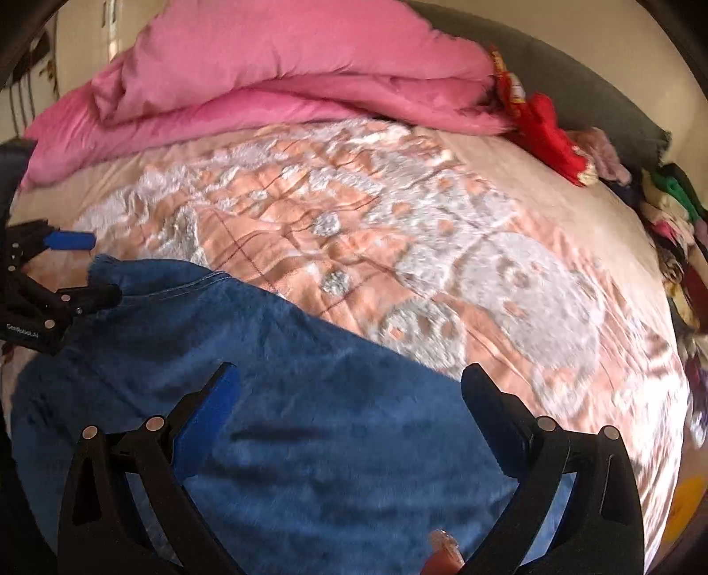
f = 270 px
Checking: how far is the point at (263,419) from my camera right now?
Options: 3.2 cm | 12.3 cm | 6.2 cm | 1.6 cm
12.3 cm
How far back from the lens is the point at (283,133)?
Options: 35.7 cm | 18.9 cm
35.7 cm
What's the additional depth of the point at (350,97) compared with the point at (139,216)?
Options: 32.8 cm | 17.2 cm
17.2 cm
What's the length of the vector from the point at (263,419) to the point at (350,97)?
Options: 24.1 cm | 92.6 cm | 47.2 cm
47.2 cm
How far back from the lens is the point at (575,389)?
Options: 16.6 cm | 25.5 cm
16.6 cm
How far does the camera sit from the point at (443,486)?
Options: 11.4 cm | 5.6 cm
11.4 cm
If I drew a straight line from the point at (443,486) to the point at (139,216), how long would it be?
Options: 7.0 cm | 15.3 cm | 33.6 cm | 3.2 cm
33.6 cm
